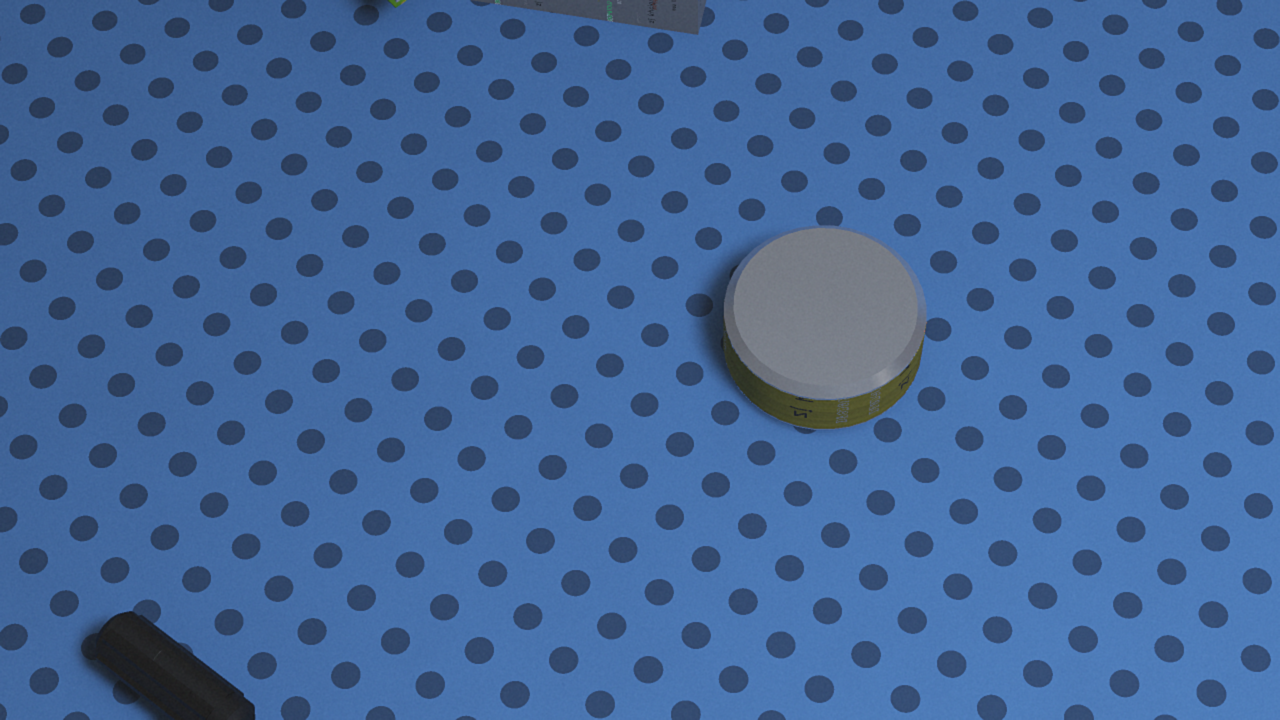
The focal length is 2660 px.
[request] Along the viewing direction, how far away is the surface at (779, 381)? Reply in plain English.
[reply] Close to 1096mm.
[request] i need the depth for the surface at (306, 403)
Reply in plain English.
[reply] Close to 1133mm.
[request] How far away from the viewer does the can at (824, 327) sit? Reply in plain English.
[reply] That's 1106mm.
